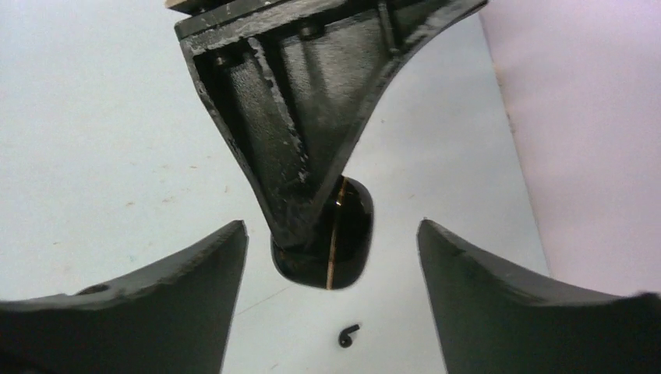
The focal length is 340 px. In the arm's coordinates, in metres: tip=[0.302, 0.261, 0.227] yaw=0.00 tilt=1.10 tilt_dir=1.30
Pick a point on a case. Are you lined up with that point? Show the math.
Case: at (355, 226)
Spot straight below the gripper: (332, 226)
Gap right in the picture ≈ 0.002 m
Gap up in the picture ≈ 0.000 m
Picture right, in the arm's axes = (cos(yaw), sin(yaw)) = (cos(0.00), sin(0.00)) = (1.000, 0.000)
Picture up, in the arm's axes = (-sin(yaw), cos(yaw)) = (0.000, 1.000)
Move = gap right * picture right + gap up * picture up = 0.002 * (1.000, 0.000) + 0.000 * (0.000, 1.000) = (0.002, 0.000) m
Goal = tip + move = (0.302, 0.261) + (0.002, 0.000) = (0.304, 0.261) m
Length of the move = sqrt(0.002^2 + 0.000^2) = 0.002 m
Lined up (within 0.02 m)? 0.002 < 0.02, so yes
